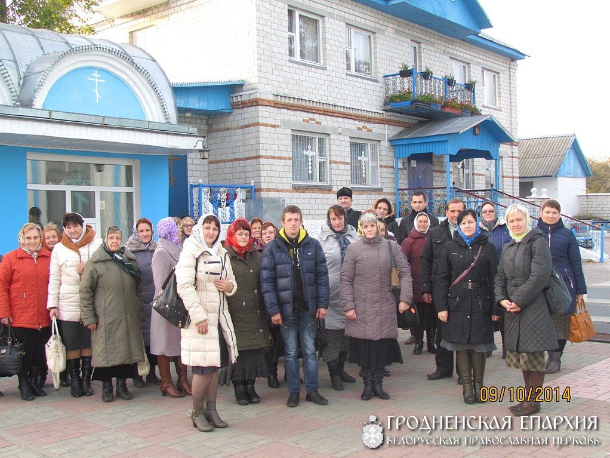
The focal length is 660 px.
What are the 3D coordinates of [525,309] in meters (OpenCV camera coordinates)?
(1.97, 0.72, 5.86)

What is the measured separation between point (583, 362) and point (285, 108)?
986 cm

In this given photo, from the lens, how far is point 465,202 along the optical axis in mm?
19219

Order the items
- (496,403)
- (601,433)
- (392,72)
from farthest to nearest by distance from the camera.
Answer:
(392,72), (496,403), (601,433)

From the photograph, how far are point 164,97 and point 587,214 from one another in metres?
32.0

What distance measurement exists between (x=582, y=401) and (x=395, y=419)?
6.25ft

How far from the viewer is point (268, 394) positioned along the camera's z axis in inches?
269

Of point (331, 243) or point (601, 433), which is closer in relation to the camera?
point (601, 433)

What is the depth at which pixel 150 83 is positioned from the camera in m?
11.6

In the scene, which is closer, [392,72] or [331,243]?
[331,243]

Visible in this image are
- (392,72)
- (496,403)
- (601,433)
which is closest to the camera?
(601,433)

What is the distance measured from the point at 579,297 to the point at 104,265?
515 centimetres

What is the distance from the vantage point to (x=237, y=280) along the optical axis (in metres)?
6.20

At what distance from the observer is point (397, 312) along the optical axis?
23.1 ft

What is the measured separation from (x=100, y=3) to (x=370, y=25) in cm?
752

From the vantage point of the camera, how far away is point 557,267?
7.43m

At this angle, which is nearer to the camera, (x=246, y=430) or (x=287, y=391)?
(x=246, y=430)

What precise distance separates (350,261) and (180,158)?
949 centimetres

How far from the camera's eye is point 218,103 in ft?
50.8

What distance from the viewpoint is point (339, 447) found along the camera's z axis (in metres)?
5.11

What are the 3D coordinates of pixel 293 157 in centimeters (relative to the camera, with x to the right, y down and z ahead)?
(-27, -177, 1617)

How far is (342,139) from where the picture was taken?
17.3m

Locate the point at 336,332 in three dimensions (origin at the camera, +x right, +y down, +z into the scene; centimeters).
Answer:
(33, 110, 698)
